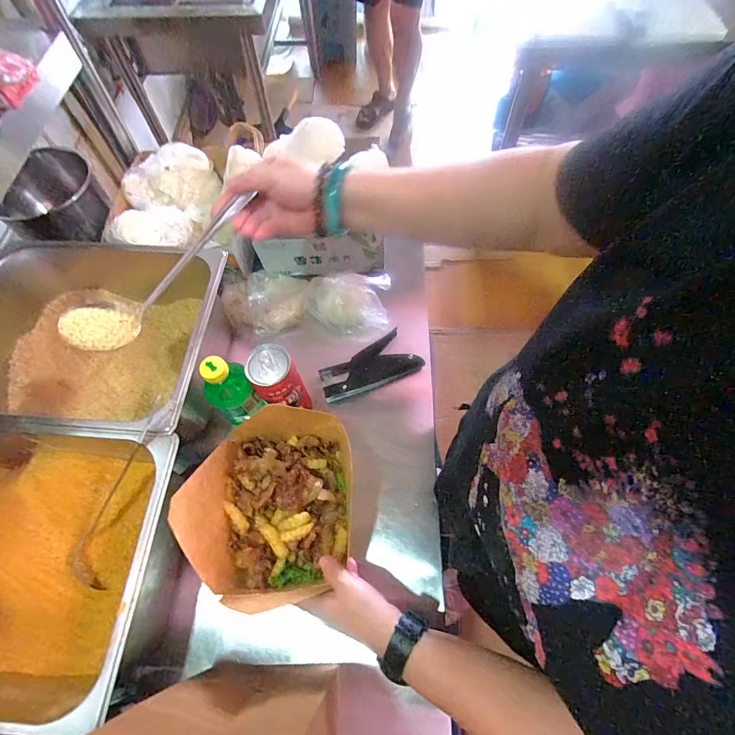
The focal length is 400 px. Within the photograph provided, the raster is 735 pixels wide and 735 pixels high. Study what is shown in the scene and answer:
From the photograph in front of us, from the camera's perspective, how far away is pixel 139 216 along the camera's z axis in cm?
62.0

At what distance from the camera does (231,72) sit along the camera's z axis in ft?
5.367

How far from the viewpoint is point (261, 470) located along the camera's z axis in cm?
48.8

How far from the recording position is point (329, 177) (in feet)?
1.242

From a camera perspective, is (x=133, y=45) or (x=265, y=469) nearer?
(x=265, y=469)

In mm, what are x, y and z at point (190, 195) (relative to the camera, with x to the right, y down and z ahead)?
(-312, -303, 708)

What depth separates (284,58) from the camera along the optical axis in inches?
89.26

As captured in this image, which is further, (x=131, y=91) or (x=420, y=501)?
(x=131, y=91)

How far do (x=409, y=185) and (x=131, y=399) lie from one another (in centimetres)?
49.1

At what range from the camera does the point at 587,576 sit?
210mm

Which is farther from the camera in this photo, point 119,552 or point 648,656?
point 119,552

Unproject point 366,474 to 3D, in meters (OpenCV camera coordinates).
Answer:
(-0.002, 0.203, 0.760)

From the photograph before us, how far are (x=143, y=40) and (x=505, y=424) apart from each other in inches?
77.22

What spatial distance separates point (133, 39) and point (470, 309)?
157.8 centimetres

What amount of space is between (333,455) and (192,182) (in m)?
0.542

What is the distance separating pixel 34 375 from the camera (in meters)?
0.592

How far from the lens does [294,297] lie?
0.654m

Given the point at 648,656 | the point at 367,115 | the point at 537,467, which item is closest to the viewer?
the point at 648,656

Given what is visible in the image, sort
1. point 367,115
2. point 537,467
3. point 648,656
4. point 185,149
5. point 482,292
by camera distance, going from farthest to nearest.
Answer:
point 367,115 → point 482,292 → point 185,149 → point 537,467 → point 648,656

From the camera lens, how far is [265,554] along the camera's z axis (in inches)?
18.14

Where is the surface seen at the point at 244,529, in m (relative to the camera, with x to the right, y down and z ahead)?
(-0.141, 0.187, 0.463)

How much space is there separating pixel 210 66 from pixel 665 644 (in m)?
2.116

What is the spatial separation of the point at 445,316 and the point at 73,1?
153.2cm
